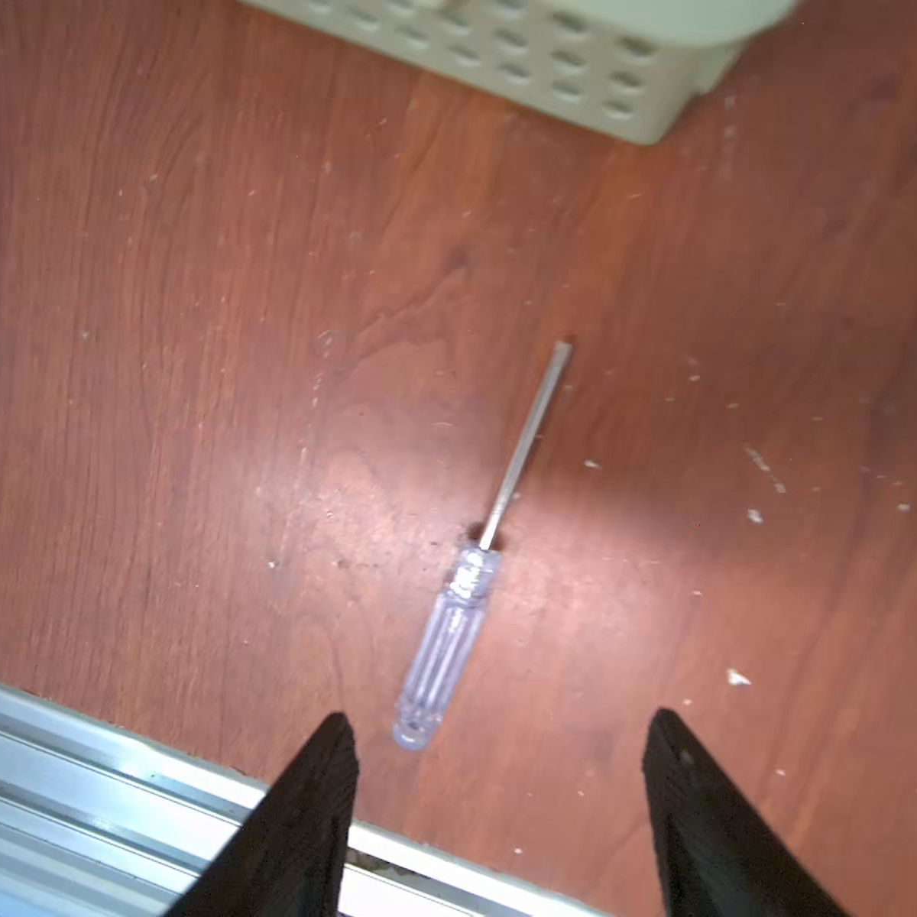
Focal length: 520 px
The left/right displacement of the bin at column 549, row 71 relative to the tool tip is 0.3 in to the right.
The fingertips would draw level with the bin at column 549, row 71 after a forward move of 3.7 in.
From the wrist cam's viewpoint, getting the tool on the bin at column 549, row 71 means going up.
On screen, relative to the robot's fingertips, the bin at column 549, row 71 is higher.
